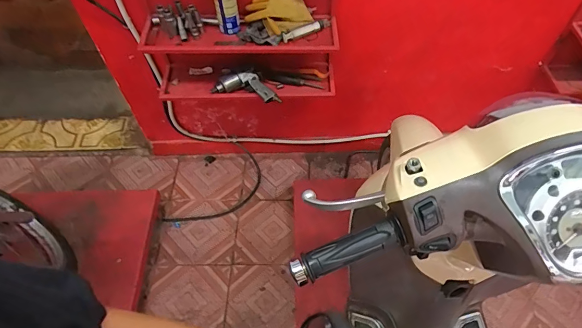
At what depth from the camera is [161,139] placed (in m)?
1.734

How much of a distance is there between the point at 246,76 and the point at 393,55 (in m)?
0.539

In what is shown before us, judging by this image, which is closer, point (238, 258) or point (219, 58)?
point (219, 58)

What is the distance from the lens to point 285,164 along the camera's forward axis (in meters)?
1.779

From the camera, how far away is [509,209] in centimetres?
38.7

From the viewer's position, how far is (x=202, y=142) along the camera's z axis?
175.7 cm

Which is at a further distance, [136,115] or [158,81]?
[136,115]

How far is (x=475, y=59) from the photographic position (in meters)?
1.382

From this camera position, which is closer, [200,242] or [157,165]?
[200,242]

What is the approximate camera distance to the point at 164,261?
155.0 centimetres

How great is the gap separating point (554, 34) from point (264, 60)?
1030 millimetres

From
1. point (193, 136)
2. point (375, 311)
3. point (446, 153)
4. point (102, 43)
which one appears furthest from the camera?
point (193, 136)

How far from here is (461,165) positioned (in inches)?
15.97

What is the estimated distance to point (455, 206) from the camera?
390mm

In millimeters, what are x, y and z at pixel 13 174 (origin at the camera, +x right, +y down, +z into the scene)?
(-1158, 50, 1800)

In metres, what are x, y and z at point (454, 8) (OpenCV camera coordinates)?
(0.542, -0.512, 1.225)

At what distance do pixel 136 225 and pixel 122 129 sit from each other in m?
0.539

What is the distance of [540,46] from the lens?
1317 mm

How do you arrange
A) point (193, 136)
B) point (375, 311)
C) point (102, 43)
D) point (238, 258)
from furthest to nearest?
1. point (193, 136)
2. point (238, 258)
3. point (102, 43)
4. point (375, 311)

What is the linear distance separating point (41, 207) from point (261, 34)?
3.527 ft

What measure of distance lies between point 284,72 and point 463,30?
2.104 feet

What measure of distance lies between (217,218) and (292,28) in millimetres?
841

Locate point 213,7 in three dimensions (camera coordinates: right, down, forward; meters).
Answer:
(-0.216, -0.455, 1.173)
